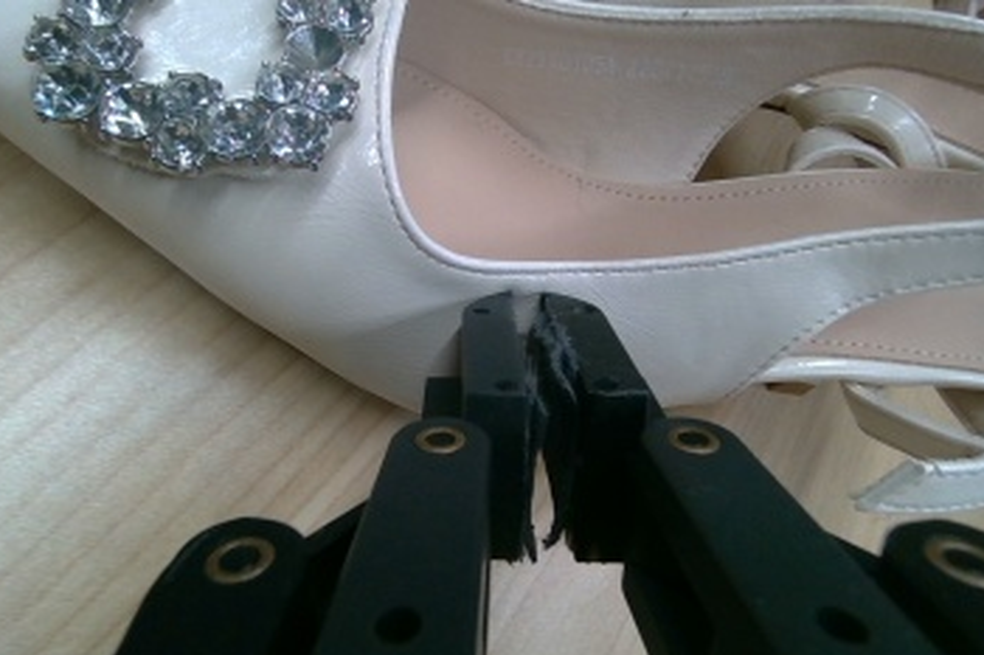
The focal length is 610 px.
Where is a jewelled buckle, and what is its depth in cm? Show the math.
Location: (186, 133)
Edges: (35, 88), (358, 88)
Span in pixels = 358 − 35 = 323 px
True span ≈ 4.2 cm
Distance from the camera = focal length × true span / span in pixels = 610 × 4.2 / 323 = 7.9 cm
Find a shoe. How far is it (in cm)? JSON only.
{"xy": [501, 181], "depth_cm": 12.2}
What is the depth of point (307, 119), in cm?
8.6
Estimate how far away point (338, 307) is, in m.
0.10
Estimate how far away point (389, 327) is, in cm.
9.1
